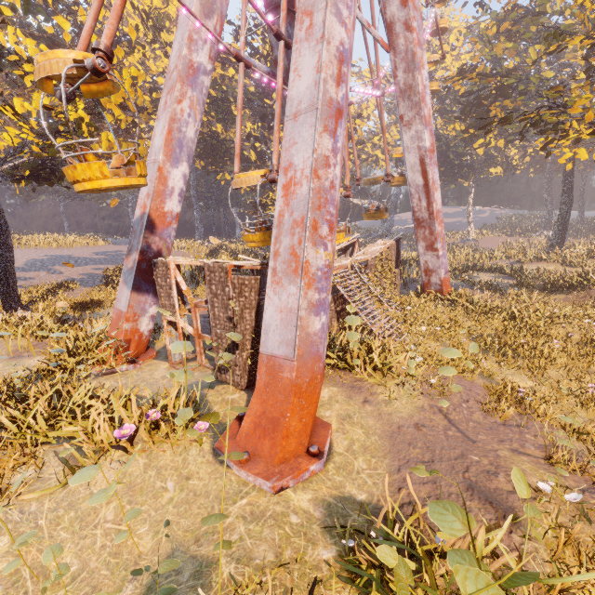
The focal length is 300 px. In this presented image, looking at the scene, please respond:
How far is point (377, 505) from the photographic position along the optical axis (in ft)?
18.1

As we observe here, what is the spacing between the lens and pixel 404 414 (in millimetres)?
7848

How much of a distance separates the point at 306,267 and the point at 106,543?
622cm

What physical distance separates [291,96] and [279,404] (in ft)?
25.0

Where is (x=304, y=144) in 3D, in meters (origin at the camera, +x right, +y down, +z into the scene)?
(0.17, -3.68, 7.16)

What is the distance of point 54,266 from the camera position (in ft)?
86.9

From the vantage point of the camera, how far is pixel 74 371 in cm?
1052

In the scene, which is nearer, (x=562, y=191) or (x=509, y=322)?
(x=509, y=322)

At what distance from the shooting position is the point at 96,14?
7.52m

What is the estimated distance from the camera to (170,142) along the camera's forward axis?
1145 centimetres

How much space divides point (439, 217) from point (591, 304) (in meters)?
8.58

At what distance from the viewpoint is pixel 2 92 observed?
6344 mm

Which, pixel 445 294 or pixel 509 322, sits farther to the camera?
pixel 445 294

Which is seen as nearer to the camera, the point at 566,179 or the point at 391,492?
the point at 391,492

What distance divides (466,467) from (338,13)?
10847 millimetres

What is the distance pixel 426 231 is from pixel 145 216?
13.8 metres

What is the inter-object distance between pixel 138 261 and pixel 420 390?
10765 millimetres

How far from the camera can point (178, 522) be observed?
536 centimetres

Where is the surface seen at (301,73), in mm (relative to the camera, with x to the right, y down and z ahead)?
(106, -5643, 7508)

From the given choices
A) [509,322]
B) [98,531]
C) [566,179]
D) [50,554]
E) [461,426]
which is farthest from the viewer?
[566,179]

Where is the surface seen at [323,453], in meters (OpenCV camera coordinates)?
(0.55, 3.34, 6.39)

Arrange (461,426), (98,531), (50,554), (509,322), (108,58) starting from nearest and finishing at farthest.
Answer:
1. (50,554)
2. (98,531)
3. (108,58)
4. (461,426)
5. (509,322)

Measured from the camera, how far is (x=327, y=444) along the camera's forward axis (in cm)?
677
